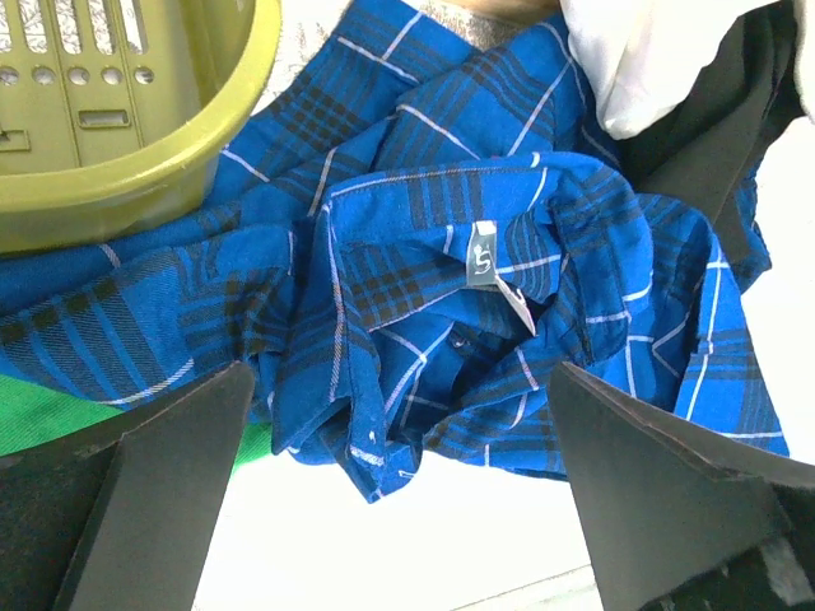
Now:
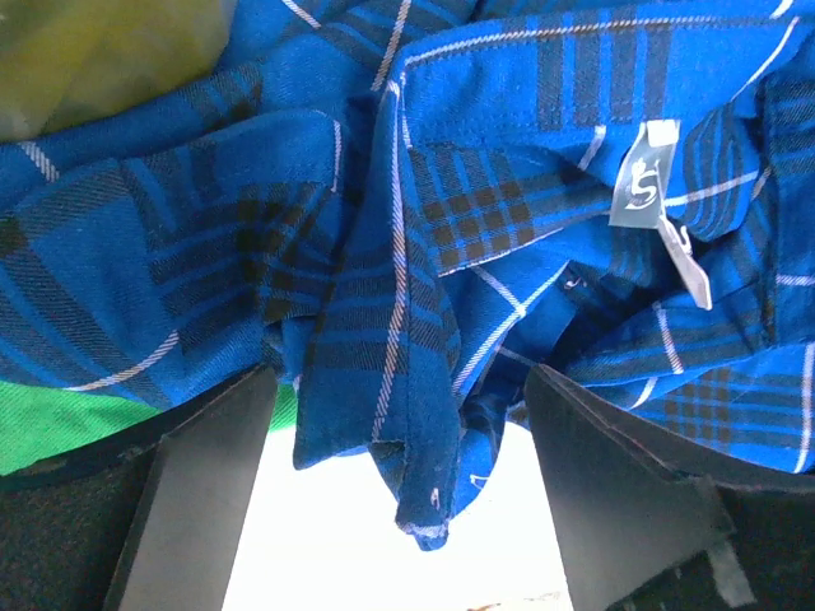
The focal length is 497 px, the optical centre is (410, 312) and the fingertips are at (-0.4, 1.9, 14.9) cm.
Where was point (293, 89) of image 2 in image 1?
[259, 215]
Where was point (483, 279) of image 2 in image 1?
[393, 339]
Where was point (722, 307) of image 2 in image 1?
[560, 345]
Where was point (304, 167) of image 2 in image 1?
[271, 258]
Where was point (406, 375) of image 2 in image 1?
[348, 359]
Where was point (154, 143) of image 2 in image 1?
[179, 243]
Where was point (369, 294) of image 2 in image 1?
[318, 325]
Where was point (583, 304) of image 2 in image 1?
[469, 357]
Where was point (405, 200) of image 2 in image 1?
[338, 268]
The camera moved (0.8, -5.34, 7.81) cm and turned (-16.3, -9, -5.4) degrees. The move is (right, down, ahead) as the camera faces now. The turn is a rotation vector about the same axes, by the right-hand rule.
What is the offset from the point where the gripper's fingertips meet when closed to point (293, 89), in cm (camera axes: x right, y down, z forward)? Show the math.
In image 1: (259, 215)
Lens distortion: small
With the camera's turn undone = (259, 215) rotated by (16.3, 9, 5.4) degrees = (347, 50)
Parallax in x = 347 - 293 = 54 px
Pixels from centre = 347 - 410 = -63 px
Depth = (focal length * move right - pixels from centre * move ahead) / parallax = (497 * 0.8 - (-63) * 7.81) / 54 = (397.6 - (-492.03)) / 54 = 889.63 / 54 = 16.5 cm
Right of the camera = (x - centre x) * depth / focal length = (293 - 410) * 16.5 / 497 = -3.9 cm
Down from the camera = (y - centre y) * depth / focal length = (89 - 312) * 16.5 / 497 = -7.4 cm
Offset = (right, down, depth) - fingertips = (-3.9, -7.4, 16.5) - (-0.4, 1.9, 14.9) = (-3.5, -9.3, 1.6) cm
If I closed now, would that point be between the fingertips? no
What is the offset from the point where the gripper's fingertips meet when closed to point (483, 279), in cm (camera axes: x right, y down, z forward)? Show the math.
In image 1: (393, 339)
Lens distortion: small
With the camera's turn undone = (393, 339) rotated by (16.3, 9, 5.4) degrees = (477, 197)
Parallax in y = 197 - 279 = -82 px
Pixels from centre = 197 - 312 = -115 px
Depth = (focal length * move down - pixels from centre * move ahead) / parallax = (497 * (-5.34) - (-115) * 7.81) / (-82) = (-2653.98 - (-898.15)) / (-82) = -1755.83 / (-82) = 21.4 cm
Right of the camera = (x - centre x) * depth / focal length = (483 - 410) * 21.4 / 497 = 3.1 cm
Down from the camera = (y - centre y) * depth / focal length = (279 - 312) * 21.4 / 497 = -1.4 cm
Offset = (right, down, depth) - fingertips = (3.1, -1.4, 21.4) - (-0.4, 1.9, 14.9) = (3.5, -3.3, 6.5) cm
If I closed now, would that point be between the fingertips? no
